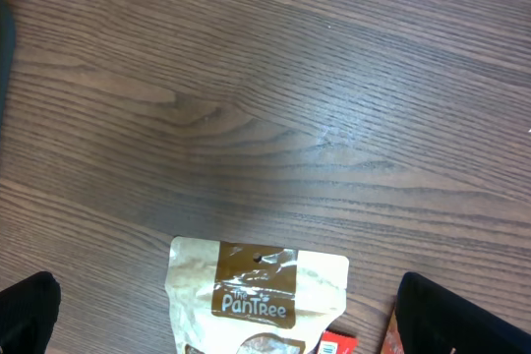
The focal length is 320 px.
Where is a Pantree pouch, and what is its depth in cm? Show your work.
Position in the image: (257, 295)
Edge pixels: (168, 294), (342, 312)
Apparent size = sqrt((342 - 168)^2 + (312 - 294)^2) = 175 px
Real size: about 15.3 cm
Distance = focal length * real size / apparent size = 320 * 15.3 / 175 = 28.0 cm
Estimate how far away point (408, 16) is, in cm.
24.0
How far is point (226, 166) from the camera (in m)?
0.274
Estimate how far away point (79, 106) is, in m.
0.278
